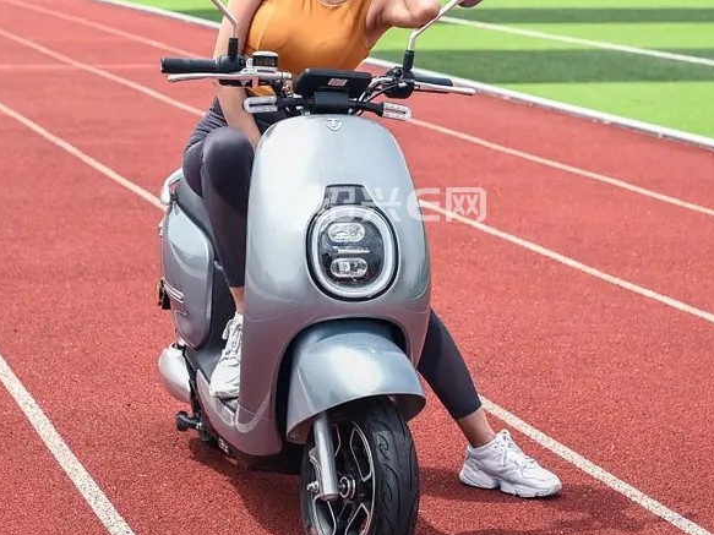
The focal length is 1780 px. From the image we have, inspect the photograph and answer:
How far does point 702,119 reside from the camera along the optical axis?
46.6 feet

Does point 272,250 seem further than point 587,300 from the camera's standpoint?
No

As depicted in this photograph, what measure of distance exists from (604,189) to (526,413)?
4.78 metres

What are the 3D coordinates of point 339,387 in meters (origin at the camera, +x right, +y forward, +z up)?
(-0.04, 4.32, -0.29)

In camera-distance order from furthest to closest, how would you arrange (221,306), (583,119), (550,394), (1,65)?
(1,65) → (583,119) → (550,394) → (221,306)

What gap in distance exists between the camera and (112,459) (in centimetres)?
553

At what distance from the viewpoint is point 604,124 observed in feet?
44.4

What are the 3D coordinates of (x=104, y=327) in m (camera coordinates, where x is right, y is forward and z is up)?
(-1.01, 7.16, -0.24)

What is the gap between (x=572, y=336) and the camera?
7.10m

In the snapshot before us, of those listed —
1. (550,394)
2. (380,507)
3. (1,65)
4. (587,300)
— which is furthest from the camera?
(1,65)

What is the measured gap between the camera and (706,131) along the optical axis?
1346 centimetres

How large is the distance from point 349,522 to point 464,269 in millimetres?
3896

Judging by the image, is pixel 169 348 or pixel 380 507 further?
pixel 169 348

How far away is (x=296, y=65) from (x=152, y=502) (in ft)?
4.32

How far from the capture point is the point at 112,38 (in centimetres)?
2107

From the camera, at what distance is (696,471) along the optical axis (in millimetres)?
5443

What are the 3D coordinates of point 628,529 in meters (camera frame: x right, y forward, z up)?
(0.75, 4.93, -0.72)

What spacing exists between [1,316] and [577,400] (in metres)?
2.50

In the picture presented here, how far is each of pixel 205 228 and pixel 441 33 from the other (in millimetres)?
18056

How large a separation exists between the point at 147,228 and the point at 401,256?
16.3ft

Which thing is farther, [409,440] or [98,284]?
[98,284]

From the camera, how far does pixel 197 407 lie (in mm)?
5446

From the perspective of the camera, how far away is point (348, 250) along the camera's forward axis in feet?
14.6
